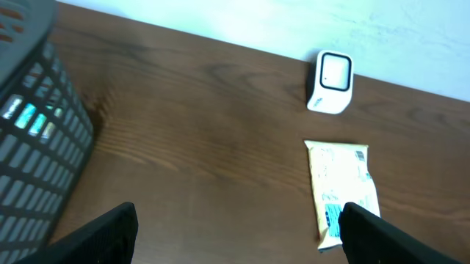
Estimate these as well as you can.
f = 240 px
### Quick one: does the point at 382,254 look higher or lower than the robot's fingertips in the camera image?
lower

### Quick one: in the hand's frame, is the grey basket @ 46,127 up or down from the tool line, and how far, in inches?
down: 1.8 inches

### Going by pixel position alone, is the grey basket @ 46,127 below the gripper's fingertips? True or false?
false

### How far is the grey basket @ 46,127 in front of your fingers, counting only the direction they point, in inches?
about 7.2 inches

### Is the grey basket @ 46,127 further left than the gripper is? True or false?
true

